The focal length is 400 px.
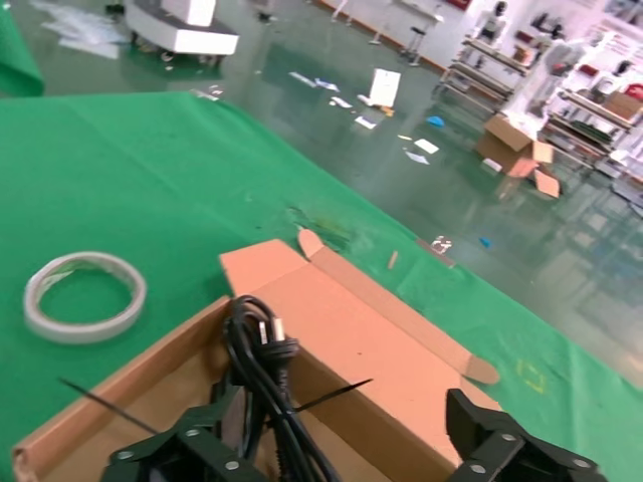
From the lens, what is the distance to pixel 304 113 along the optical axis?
306.7 cm

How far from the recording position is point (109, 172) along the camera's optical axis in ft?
1.587

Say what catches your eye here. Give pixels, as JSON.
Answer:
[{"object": "looped black power cord", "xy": [263, 377]}]

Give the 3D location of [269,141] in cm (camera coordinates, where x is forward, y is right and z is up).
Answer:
(73.1, -10.0, 19.0)

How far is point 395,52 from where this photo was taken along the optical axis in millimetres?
6658

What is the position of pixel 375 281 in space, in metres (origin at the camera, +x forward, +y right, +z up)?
(0.535, 0.070, -0.052)

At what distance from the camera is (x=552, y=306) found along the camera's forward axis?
8.107 ft

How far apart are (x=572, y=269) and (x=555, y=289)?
520mm

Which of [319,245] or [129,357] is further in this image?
[319,245]

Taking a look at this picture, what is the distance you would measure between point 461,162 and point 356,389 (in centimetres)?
380.5

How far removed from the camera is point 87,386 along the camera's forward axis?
0.959ft

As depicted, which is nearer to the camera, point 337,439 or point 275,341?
point 275,341

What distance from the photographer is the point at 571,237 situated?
3528mm

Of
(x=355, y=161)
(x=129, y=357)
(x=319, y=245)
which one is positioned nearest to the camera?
(x=129, y=357)

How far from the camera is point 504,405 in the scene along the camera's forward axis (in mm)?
454

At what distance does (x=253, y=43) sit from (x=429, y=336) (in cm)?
412.3

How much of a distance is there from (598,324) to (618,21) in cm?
559.6

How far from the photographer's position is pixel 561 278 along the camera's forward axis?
2814 mm
